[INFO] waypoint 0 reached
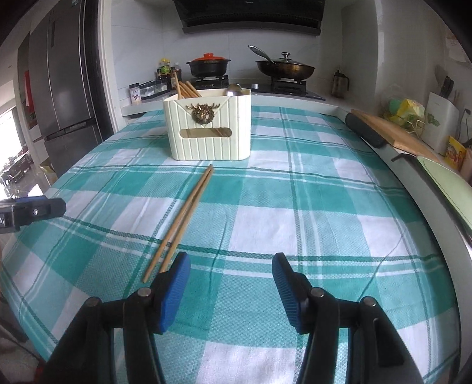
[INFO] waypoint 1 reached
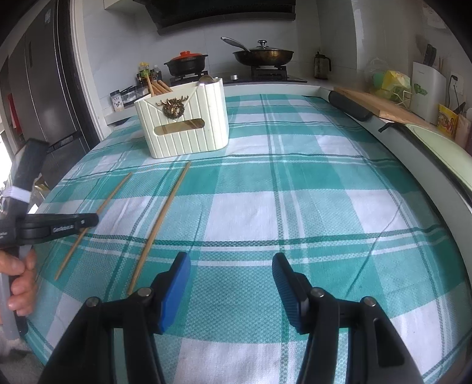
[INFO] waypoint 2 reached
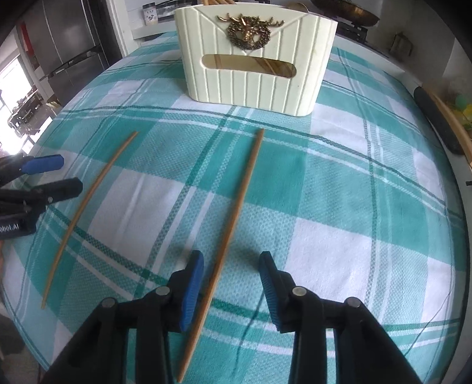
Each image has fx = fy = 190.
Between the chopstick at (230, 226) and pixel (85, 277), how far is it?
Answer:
about 13.9 centimeters
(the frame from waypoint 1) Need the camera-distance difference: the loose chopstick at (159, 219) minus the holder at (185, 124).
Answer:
about -9.2 centimeters
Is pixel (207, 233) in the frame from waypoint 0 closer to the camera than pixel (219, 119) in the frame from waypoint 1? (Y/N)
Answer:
Y
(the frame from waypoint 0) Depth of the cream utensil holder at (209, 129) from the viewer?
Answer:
about 31.9 centimeters
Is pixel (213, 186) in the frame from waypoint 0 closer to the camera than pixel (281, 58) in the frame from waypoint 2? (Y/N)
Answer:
N
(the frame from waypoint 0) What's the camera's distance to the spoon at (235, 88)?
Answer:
about 37.0 centimeters
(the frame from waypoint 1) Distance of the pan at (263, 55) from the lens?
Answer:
about 71.2 centimeters
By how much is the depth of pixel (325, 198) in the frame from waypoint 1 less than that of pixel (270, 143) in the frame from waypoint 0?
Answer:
20.4 centimeters
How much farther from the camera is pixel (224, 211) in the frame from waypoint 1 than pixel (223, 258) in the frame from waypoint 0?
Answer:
2.9 centimeters
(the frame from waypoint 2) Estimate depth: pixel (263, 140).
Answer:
about 17.9 centimeters
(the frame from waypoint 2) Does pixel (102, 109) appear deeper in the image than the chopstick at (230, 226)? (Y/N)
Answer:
Y
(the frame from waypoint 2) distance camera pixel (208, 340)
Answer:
about 9.5 centimeters
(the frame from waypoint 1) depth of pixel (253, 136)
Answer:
about 37.3 centimeters
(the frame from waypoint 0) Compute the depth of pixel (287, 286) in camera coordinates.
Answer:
about 8.1 centimeters
